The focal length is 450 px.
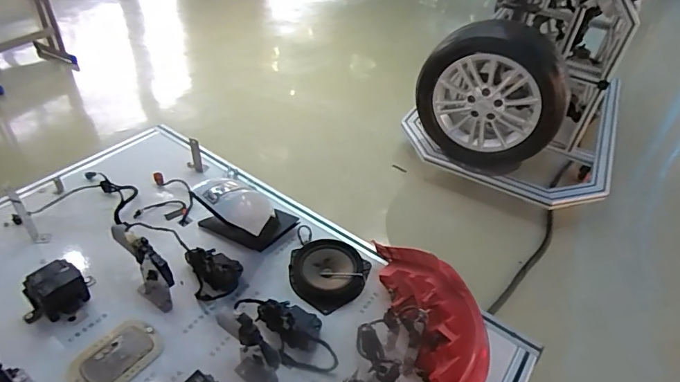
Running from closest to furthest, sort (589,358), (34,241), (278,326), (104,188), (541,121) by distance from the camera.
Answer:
(278,326) < (34,241) < (104,188) < (589,358) < (541,121)

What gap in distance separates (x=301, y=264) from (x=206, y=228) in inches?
10.39

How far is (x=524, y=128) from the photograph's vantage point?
1.744 metres

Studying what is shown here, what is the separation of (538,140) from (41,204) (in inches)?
65.12

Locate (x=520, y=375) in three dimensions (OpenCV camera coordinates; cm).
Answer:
(35.7, 36.5, 88.4)

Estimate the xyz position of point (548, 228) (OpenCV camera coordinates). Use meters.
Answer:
(0.864, 0.153, 1.847)

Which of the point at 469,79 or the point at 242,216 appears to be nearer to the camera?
the point at 242,216

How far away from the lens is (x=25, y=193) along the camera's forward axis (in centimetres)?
112.5

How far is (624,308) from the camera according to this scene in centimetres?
169.0

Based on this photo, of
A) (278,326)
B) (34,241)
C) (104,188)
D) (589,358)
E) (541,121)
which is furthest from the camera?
(541,121)

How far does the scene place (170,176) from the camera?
1.250 metres

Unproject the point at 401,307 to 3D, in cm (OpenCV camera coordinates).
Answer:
(12.3, 23.5, 89.9)

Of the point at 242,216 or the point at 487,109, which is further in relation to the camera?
the point at 487,109

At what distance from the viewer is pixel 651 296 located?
5.569ft

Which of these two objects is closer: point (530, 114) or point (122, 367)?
point (122, 367)

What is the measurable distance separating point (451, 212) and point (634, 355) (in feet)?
2.668

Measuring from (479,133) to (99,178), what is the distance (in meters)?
1.406

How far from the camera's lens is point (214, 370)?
2.818ft

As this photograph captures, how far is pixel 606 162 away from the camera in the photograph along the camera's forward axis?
1.927 m

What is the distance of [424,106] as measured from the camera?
188.7 cm

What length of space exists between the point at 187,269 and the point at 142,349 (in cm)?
19.9

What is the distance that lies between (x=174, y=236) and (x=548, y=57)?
1438mm

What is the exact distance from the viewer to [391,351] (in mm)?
897
